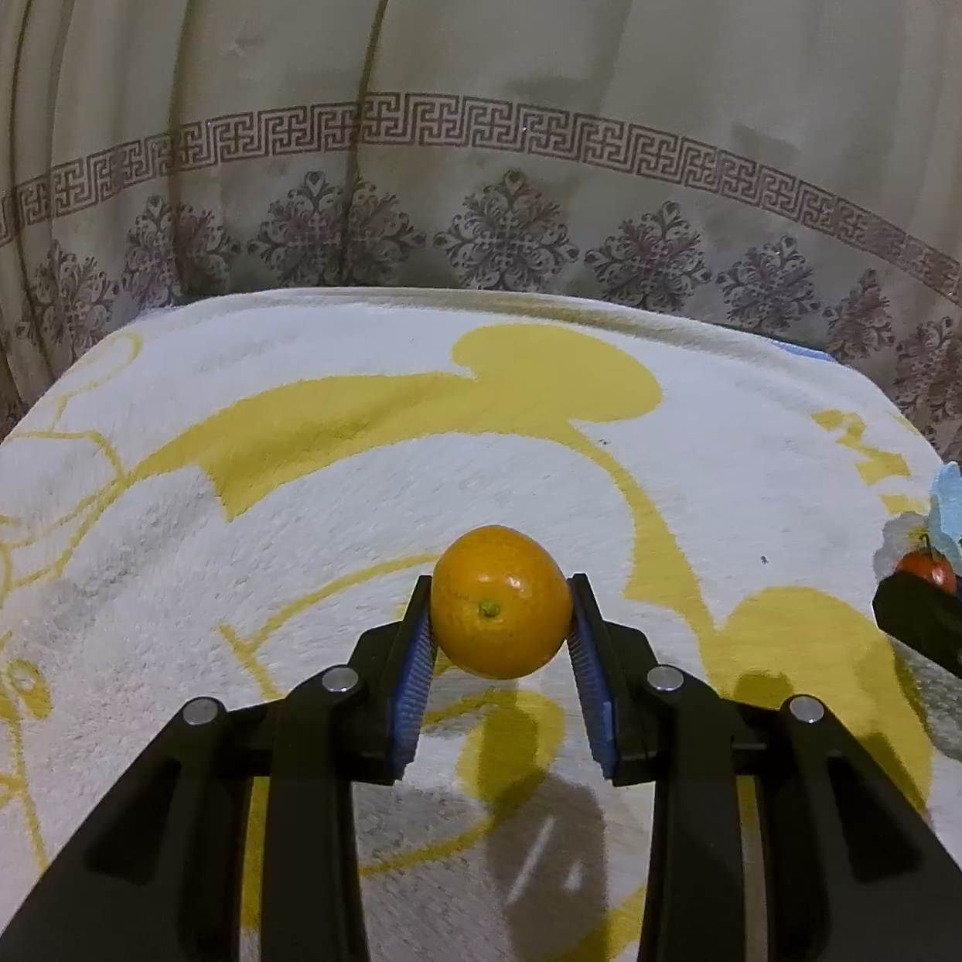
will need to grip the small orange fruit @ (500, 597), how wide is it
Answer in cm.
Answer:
3.1 cm.
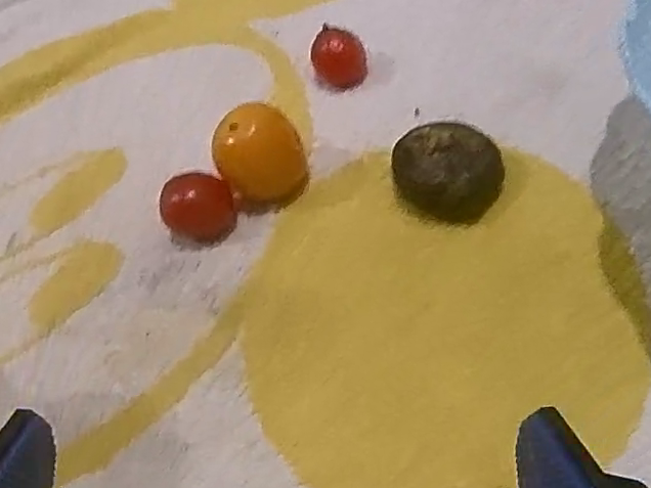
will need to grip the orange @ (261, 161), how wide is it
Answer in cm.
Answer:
3.3 cm.
